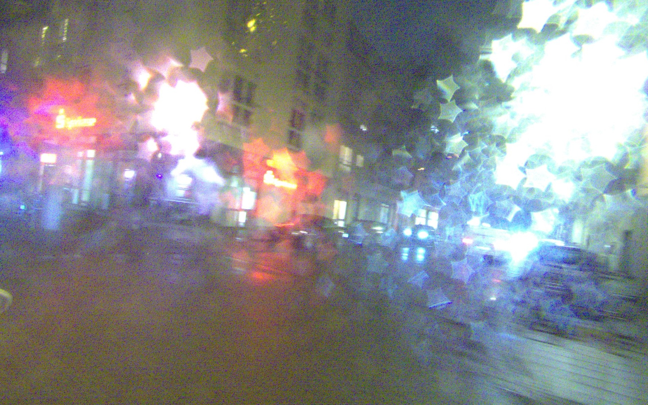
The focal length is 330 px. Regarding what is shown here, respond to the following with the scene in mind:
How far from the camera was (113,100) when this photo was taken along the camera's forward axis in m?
12.9

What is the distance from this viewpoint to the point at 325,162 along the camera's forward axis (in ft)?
57.7

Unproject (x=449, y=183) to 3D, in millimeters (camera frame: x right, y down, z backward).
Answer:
(19610, -4304, -52840)

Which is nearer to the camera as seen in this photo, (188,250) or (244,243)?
(188,250)

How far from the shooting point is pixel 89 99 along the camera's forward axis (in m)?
14.0

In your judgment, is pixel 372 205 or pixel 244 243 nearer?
pixel 244 243

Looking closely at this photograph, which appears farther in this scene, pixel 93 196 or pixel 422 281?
pixel 93 196

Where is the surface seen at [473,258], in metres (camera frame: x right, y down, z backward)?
(7.85, 2.40, -17.63)

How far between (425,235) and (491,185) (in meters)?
14.8

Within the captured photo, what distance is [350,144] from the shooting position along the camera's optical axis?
23880 millimetres

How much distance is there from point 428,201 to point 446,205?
13405 millimetres

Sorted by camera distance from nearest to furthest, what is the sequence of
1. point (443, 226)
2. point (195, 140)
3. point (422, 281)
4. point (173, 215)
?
point (422, 281) < point (195, 140) < point (173, 215) < point (443, 226)

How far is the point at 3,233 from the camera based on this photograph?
8096 mm

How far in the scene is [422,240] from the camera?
27.5 meters

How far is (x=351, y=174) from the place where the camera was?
80.2 ft

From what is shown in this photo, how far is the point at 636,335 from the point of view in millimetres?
5999

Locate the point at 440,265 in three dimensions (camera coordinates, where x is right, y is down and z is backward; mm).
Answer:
(4910, 2220, -14225)

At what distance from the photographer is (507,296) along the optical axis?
8714 millimetres

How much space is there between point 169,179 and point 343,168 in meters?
12.3

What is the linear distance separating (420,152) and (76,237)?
2124 cm

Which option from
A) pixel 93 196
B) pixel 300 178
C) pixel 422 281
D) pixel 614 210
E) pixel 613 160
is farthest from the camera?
pixel 613 160

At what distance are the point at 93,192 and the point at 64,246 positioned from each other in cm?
696

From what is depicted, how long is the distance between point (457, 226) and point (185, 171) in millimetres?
49409
